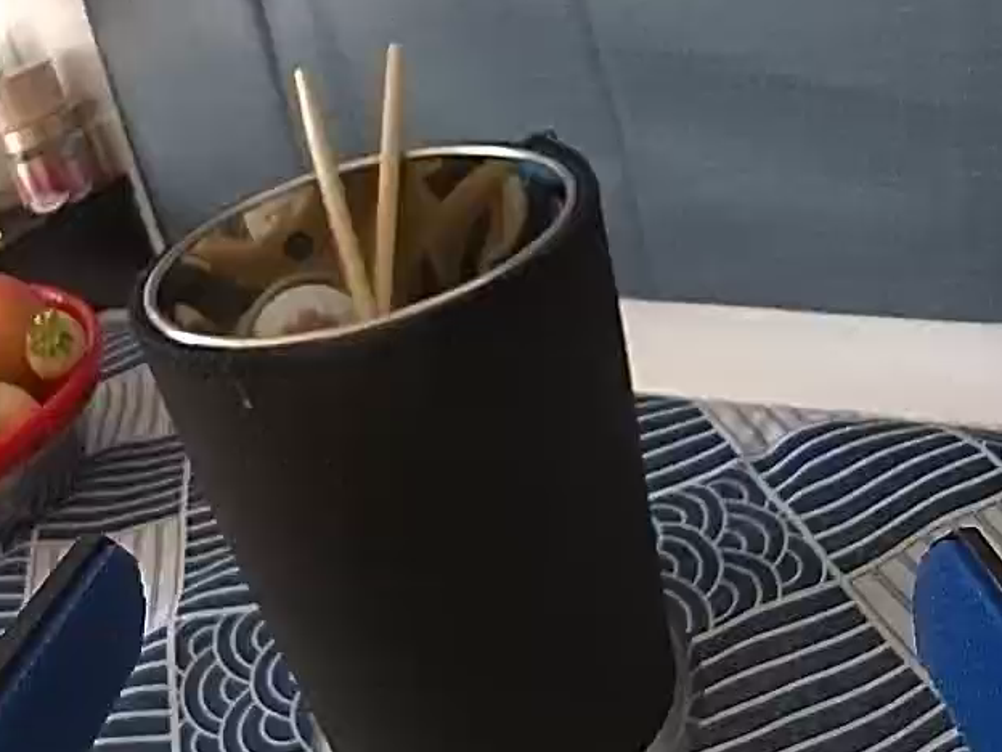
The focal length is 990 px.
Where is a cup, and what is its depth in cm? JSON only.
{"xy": [424, 487], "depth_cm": 18.4}
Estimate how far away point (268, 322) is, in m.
0.25
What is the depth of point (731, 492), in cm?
34.9
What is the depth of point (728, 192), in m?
0.43
